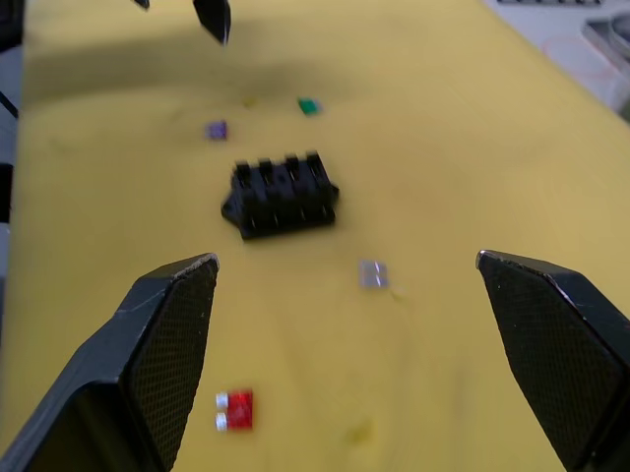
> After rotating the picture a whole turn, is the grey fuse at pixel (373, 273) on the left or right of the red fuse at pixel (234, 408)?
right
> Suppose a detector swapped the horizontal pixel positions of the red fuse at pixel (234, 408) and the grey fuse at pixel (373, 273), with x growing rightward. Would the x-value it gives the grey fuse at pixel (373, 273) be too small or too large?
too small
